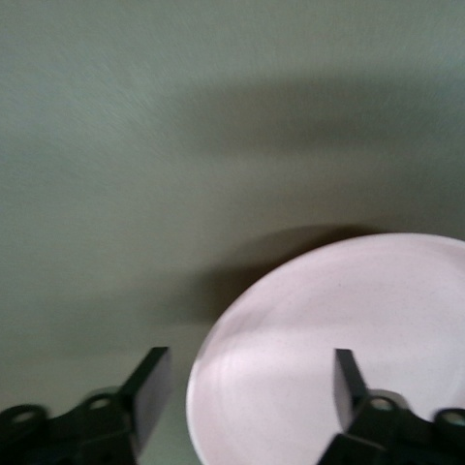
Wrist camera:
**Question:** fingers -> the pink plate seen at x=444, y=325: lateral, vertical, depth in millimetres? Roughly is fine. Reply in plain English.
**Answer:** The gripper-frame move from the fingertips to the pink plate is 107 mm right, 7 mm up and 50 mm forward.

